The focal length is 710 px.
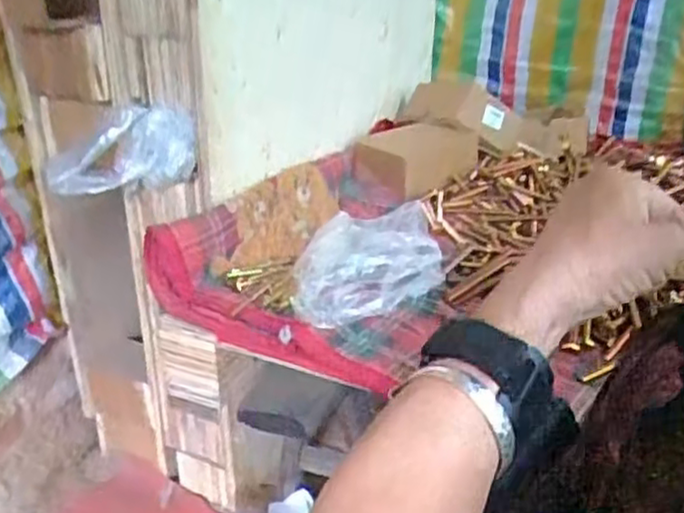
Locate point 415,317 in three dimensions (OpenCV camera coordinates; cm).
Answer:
(8.7, 7.3, 84.0)

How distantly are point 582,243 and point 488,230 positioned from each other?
28.99 inches

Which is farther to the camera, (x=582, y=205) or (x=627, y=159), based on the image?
(x=627, y=159)

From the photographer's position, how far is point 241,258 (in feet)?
2.985

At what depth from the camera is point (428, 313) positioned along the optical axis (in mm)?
855

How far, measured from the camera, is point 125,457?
120.7 centimetres

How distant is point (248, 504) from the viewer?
3.802 feet

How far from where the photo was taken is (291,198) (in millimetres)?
1008

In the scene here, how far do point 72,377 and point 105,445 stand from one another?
153 millimetres

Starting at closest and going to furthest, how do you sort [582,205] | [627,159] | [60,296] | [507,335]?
1. [507,335]
2. [582,205]
3. [60,296]
4. [627,159]

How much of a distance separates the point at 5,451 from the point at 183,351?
417 millimetres

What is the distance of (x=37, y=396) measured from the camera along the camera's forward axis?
1077 mm

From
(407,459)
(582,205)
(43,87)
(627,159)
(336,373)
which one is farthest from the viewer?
(627,159)

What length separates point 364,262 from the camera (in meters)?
0.842

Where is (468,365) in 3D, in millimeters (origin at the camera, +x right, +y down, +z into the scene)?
(55, 47, 306)

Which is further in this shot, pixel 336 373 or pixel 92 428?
pixel 92 428

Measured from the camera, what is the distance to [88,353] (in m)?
1.128

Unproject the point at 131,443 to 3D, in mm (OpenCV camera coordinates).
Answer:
(-350, 312, 1188)

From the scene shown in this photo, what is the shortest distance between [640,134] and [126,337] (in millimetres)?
1149

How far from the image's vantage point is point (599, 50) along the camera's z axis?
154.8 centimetres

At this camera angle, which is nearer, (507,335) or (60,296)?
(507,335)

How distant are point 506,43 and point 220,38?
947 mm

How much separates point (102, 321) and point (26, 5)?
0.496m
